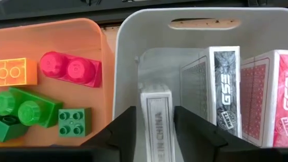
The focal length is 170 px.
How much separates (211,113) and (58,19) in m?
0.200

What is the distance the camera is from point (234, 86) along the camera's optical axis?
0.339ft

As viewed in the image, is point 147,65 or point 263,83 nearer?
point 263,83

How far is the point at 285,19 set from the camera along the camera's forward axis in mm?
119

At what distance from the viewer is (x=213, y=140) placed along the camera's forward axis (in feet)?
0.204

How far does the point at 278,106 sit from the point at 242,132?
0.126 ft

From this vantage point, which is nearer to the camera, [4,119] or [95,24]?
[95,24]

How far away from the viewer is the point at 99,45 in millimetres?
202

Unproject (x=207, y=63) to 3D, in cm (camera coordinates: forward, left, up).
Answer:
(10.9, -4.1, 1.1)

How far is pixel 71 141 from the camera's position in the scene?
202mm

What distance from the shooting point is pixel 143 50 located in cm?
19.2

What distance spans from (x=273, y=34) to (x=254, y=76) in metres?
0.044

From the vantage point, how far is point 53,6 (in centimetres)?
60.0

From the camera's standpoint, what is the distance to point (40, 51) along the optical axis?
20.7 centimetres

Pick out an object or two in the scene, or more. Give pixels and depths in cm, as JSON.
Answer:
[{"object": "white card box", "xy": [154, 119], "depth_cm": 10.4}, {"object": "grey bin", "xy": [128, 52], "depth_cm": 15.2}]

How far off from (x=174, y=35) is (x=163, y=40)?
1.7 cm

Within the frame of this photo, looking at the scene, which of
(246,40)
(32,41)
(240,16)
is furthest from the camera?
(32,41)

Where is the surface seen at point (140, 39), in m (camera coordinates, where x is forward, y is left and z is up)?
(0.161, 0.004, 0.040)
